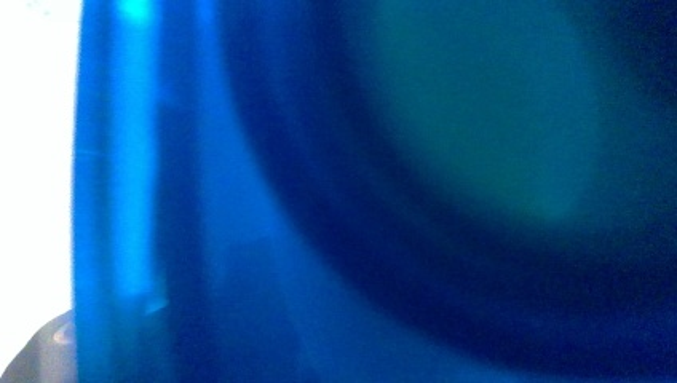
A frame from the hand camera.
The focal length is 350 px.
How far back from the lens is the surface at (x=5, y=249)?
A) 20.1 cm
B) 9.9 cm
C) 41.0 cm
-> A
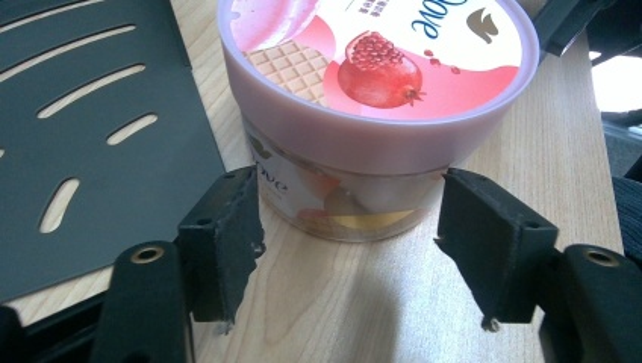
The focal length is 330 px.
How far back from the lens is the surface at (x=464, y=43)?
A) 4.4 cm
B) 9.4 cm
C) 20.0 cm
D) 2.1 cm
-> B
